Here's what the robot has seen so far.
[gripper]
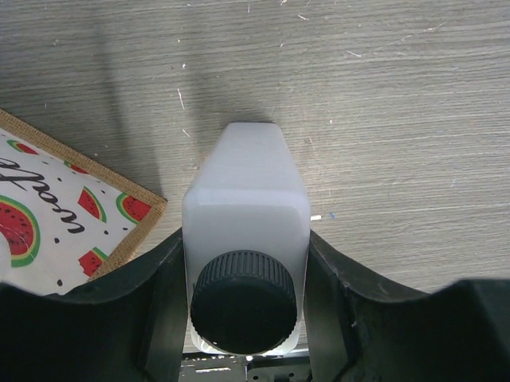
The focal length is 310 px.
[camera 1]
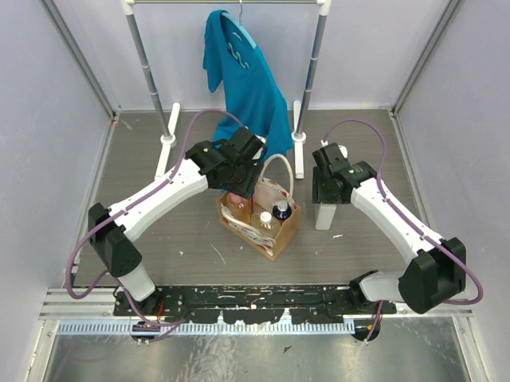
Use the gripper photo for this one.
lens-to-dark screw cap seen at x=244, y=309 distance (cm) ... 9.9
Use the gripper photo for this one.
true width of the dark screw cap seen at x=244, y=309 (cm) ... 3.3
